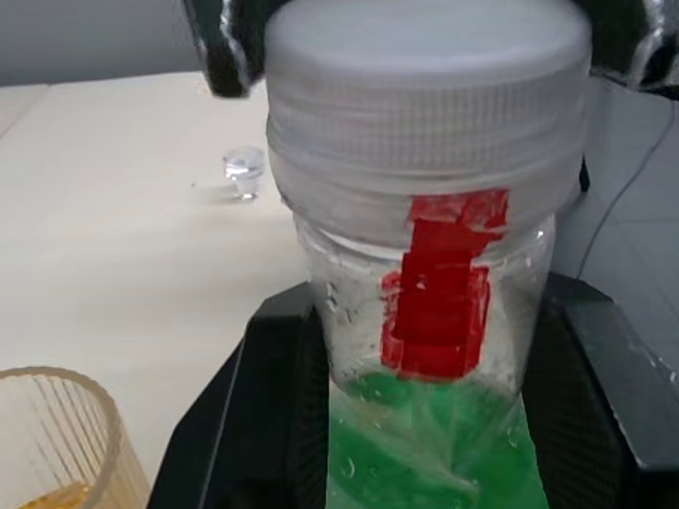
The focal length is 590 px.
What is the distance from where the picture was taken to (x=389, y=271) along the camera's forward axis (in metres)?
0.064

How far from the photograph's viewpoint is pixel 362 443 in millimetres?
90

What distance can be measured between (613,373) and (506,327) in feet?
0.043

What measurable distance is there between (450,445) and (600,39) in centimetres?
5.5

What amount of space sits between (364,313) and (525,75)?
0.106 feet

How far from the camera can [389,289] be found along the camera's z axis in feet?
0.214

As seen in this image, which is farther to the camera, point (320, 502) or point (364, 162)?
point (320, 502)

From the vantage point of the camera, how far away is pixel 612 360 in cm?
6.4

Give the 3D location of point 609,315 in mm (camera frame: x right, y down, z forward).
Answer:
(33, 7, 70)

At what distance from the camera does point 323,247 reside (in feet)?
0.218

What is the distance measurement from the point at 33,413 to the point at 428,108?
0.165m

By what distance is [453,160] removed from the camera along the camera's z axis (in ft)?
0.175

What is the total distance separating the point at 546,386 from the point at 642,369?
0.015 m

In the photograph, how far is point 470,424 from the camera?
0.080m

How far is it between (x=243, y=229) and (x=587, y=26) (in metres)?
0.332

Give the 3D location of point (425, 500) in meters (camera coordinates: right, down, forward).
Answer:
(0.013, 0.037, 0.090)

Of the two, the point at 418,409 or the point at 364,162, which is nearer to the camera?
the point at 364,162

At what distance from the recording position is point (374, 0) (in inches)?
2.43

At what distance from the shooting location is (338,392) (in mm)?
87

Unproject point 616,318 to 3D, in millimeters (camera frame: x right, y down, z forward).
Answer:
(33, 8, 70)
